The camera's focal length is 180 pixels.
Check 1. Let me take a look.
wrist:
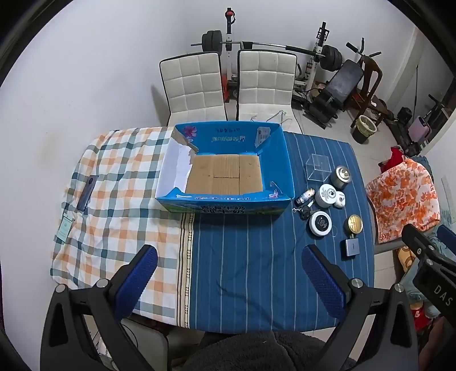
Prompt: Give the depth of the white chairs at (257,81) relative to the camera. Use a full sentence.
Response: The image puts the white chairs at (257,81) at a depth of 99.2 centimetres.

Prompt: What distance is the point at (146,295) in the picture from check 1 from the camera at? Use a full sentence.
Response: The z-distance from the camera to the point at (146,295) in the picture from check 1 is 38.7 centimetres.

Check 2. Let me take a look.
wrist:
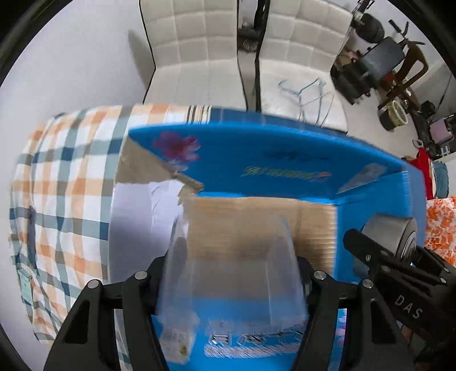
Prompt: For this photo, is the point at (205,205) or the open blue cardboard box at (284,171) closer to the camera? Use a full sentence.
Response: The nearer to the camera, of the point at (205,205) and the open blue cardboard box at (284,171), is the open blue cardboard box at (284,171).

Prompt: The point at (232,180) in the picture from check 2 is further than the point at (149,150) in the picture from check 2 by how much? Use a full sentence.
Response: The distance from the camera to the point at (232,180) in the picture from check 2 exceeds that to the point at (149,150) in the picture from check 2 by 4.9 centimetres.

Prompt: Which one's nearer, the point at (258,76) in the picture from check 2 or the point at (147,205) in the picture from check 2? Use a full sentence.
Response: Of the point at (258,76) in the picture from check 2 and the point at (147,205) in the picture from check 2, nearest the camera position is the point at (147,205) in the picture from check 2.

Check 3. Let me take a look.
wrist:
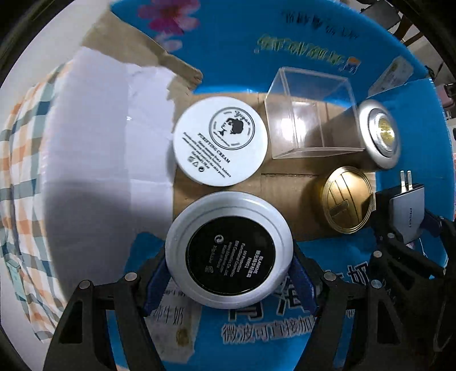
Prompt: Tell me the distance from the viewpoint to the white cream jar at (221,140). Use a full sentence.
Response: The depth of the white cream jar at (221,140) is 11.6 centimetres.

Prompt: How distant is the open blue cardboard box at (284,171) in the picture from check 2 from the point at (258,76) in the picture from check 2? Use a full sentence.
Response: The actual distance between the point at (258,76) in the picture from check 2 and the open blue cardboard box at (284,171) in the picture from check 2 is close to 64.9 centimetres.

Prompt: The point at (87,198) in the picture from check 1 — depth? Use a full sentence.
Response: The estimated depth of the point at (87,198) in the picture from check 1 from the camera is 51.0 centimetres.

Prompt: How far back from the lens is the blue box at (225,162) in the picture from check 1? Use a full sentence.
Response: The distance between the camera and the blue box at (225,162) in the picture from check 1 comes out to 55.9 centimetres.

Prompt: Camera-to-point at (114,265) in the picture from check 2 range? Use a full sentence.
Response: The z-distance from the camera to the point at (114,265) in the picture from check 2 is 12.3 centimetres.

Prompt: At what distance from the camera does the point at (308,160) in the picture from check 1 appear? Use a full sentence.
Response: Measured from the camera, the point at (308,160) in the picture from check 1 is 55.6 centimetres away.

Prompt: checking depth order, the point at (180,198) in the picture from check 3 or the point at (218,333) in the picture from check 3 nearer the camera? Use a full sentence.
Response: Of the point at (180,198) in the picture from check 3 and the point at (218,333) in the picture from check 3, the camera is closer to the point at (218,333) in the picture from check 3.

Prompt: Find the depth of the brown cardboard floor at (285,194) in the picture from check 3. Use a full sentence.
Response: The distance from the camera to the brown cardboard floor at (285,194) in the picture from check 3 is 15.9 centimetres.

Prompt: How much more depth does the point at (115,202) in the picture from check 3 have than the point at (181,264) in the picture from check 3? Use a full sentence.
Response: Along the optical axis, the point at (115,202) in the picture from check 3 is offset behind the point at (181,264) in the picture from check 3 by 2.4 centimetres.

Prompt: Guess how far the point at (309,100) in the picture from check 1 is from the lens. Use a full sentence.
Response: The depth at the point at (309,100) in the picture from check 1 is 170.4 centimetres.

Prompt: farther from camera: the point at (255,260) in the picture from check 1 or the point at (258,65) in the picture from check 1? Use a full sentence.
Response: Comparing the point at (258,65) in the picture from check 1 and the point at (255,260) in the picture from check 1, the more distant object is the point at (258,65) in the picture from check 1.

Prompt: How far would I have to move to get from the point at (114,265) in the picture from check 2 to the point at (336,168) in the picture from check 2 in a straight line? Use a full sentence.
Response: A string stretched from the point at (114,265) in the picture from check 2 to the point at (336,168) in the picture from check 2 would measure 25.1 centimetres.

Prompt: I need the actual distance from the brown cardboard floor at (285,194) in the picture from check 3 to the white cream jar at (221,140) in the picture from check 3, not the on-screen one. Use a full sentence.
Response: As the crow flies, the brown cardboard floor at (285,194) in the picture from check 3 to the white cream jar at (221,140) in the picture from check 3 is 8.2 centimetres.

